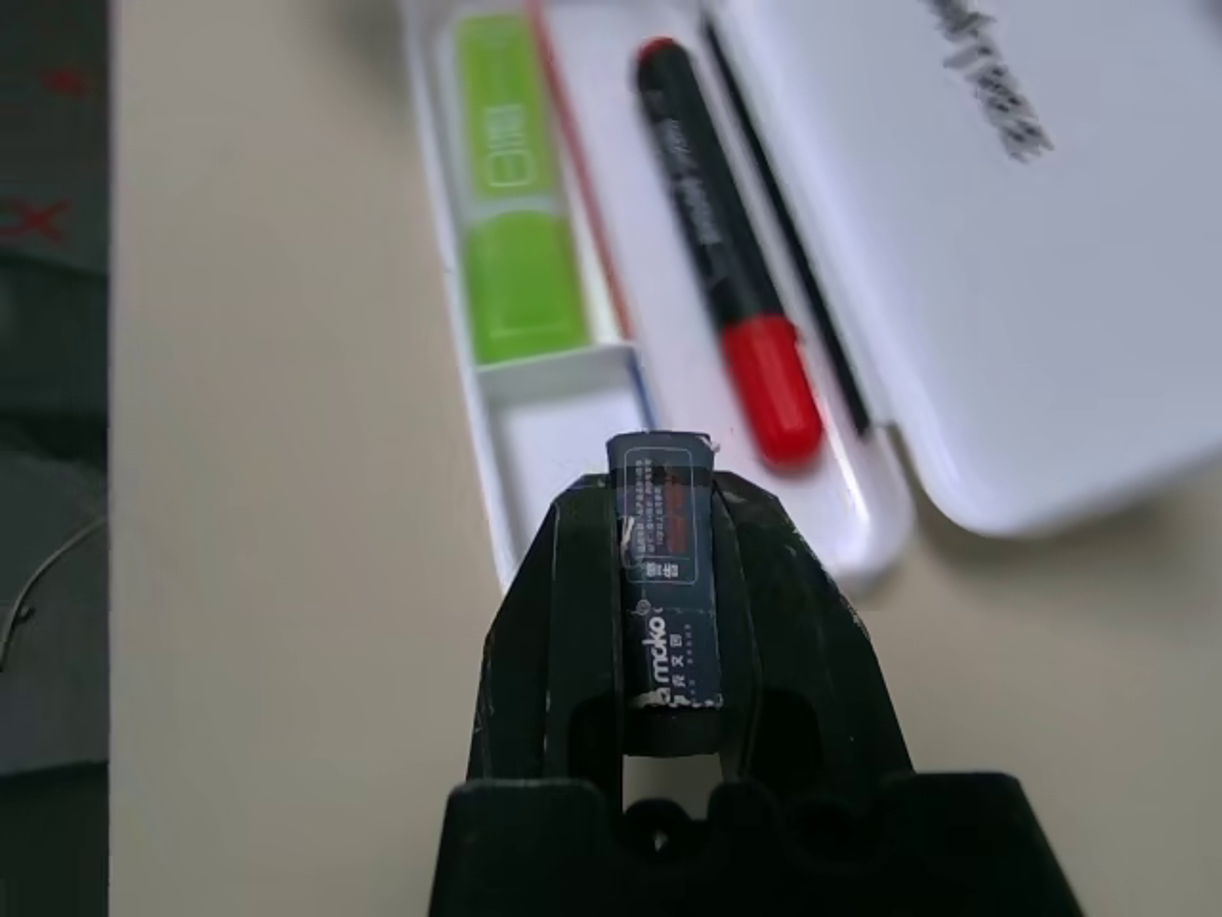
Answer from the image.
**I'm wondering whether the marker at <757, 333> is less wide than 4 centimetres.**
yes

